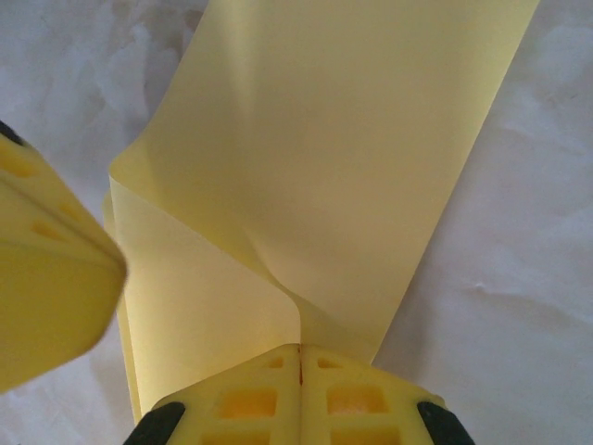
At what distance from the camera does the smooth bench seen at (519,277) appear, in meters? 0.082m
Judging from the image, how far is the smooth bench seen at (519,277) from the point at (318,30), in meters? 0.087m
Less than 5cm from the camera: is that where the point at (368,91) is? Nope
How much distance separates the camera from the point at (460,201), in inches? 3.5in
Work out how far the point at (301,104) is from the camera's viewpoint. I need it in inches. 4.2in
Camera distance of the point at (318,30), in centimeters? 10.8cm
